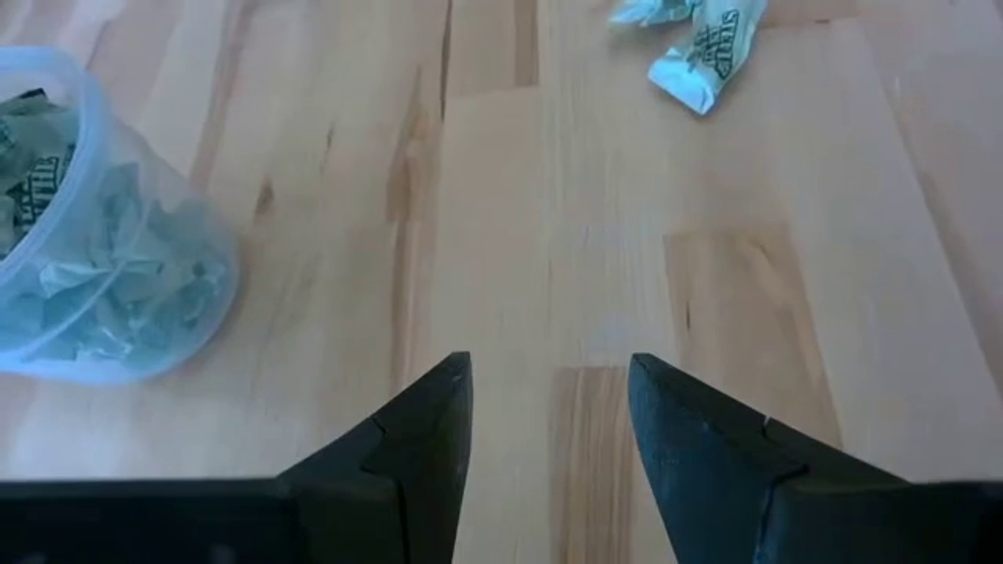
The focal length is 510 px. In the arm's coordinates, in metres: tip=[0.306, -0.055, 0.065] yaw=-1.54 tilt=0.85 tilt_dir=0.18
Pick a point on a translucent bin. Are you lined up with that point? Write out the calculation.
Translucent bin: pixel (119, 276)
Spot straight below the gripper: (569, 434)
Error right in the picture: about -0.132 m
Error up in the picture: about 0.041 m
Picture right, in the arm's axes = (cos(yaw), sin(yaw)) = (cos(-1.54), sin(-1.54)) = (0.031, -1.000)
Picture up, in the arm's axes = (-sin(yaw), cos(yaw)) = (1.000, 0.031)
Move = error right * picture right + error up * picture up = -0.132 * (0.031, -1.000) + 0.041 * (1.000, 0.031) = (0.037, 0.133) m
New position = tip + move = (0.306, -0.055) + (0.037, 0.133) = (0.343, 0.078) m
Length of the move = sqrt(0.037^2 + 0.133^2) = 0.138 m
Lined up (within 0.02 m)? 0.138 >= 0.02, so no
